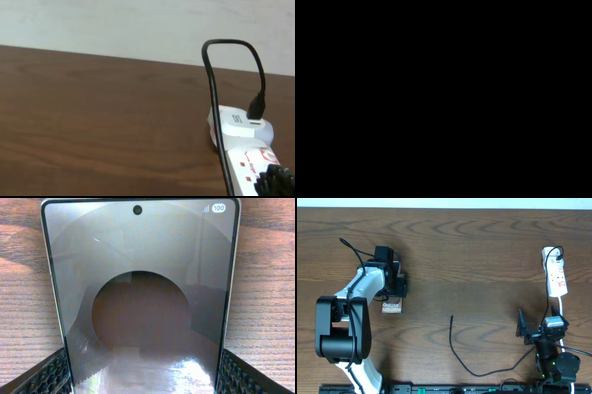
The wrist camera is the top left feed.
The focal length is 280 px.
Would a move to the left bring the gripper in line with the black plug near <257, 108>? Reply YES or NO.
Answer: NO
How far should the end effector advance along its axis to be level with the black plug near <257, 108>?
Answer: 8.8 inches
